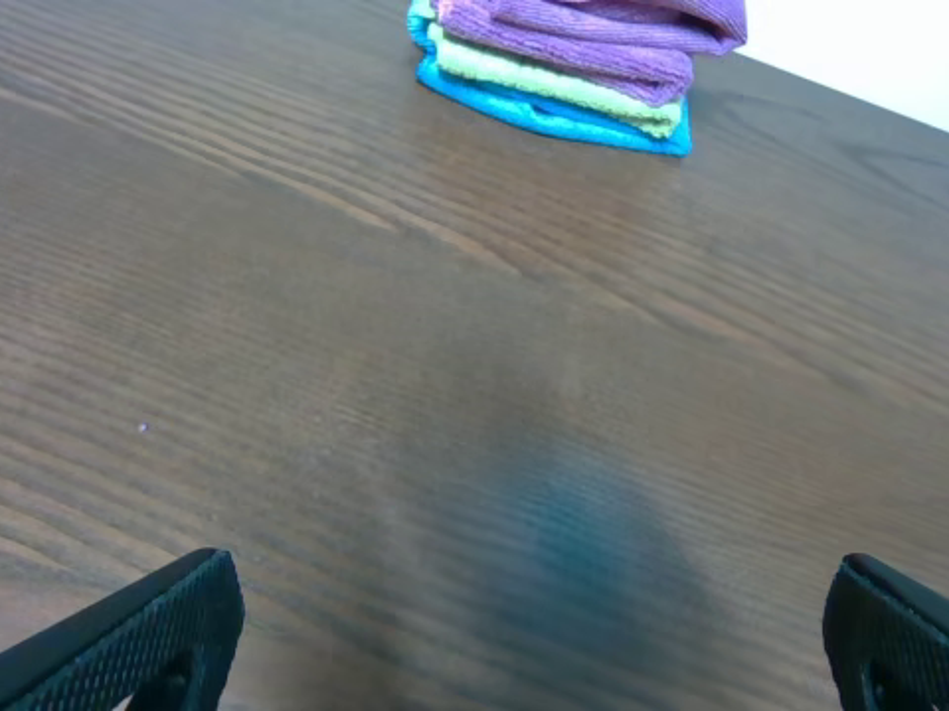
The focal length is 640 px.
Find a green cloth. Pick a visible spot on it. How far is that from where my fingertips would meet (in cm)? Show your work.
Where the fingertips would meet: at (520, 583), depth ~ 9.5 cm
Green cloth: at (467, 60), depth ~ 35.7 cm
Ahead = object depth - fingertip depth = 35.7 - 9.5 = 26.2 cm
Right of the fingertips ~ -3.2 cm
Down from the fingertips ~ -19.9 cm
Straight-line distance = sqrt(ahead**2 + right**2 + down**2) = sqrt(26.2**2 + (-3.2)**2 + (-19.9)**2) = 33.1 cm
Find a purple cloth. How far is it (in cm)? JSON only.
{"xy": [625, 42], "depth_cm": 35.2}
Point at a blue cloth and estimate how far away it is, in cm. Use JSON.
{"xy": [542, 115], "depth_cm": 37.9}
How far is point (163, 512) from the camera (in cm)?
20.1
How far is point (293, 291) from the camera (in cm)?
26.7
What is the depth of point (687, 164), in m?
0.406
